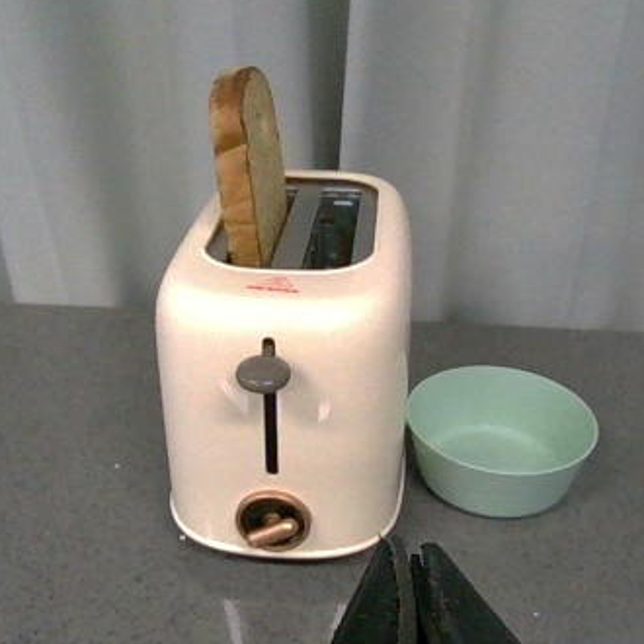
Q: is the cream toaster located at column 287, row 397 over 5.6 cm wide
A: Yes.
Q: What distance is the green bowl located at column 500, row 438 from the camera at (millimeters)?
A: Around 547 mm.
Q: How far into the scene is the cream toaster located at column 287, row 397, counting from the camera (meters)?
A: It's 0.363 m away.
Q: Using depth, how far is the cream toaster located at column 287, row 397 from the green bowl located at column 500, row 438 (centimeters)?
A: I'd say 23.2 cm.
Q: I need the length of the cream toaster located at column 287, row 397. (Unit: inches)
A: Probably 7.3 in.
